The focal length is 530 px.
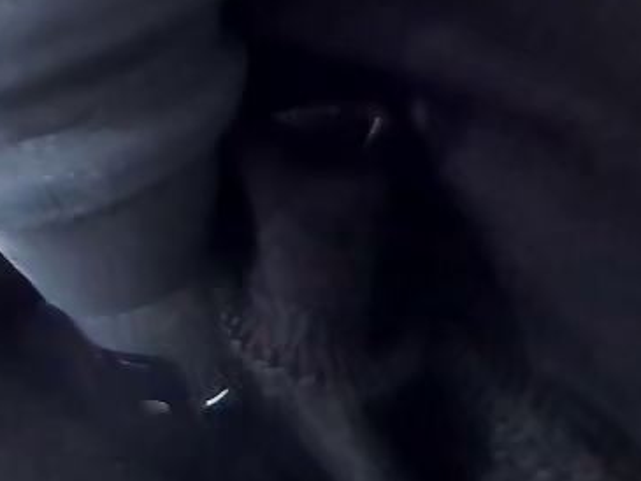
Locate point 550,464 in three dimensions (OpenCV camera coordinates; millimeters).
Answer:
(26, 26, 69)

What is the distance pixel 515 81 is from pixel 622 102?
0.012m

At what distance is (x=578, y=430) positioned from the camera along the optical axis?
6.9 cm

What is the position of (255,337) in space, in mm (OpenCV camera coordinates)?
(-9, 13, 69)

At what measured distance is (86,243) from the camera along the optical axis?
61mm

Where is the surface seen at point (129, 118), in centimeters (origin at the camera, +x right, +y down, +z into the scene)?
(-2.0, -1.3, 5.4)

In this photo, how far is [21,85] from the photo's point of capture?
0.155 ft

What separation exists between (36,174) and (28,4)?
0.059ft

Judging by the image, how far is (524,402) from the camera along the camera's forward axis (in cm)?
7.0

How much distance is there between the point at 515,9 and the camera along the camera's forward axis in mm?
65

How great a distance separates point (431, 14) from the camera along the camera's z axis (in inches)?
2.56

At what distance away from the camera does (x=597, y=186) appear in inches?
2.68

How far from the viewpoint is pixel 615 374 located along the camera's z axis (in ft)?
0.225

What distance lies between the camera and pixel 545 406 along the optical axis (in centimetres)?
7.0
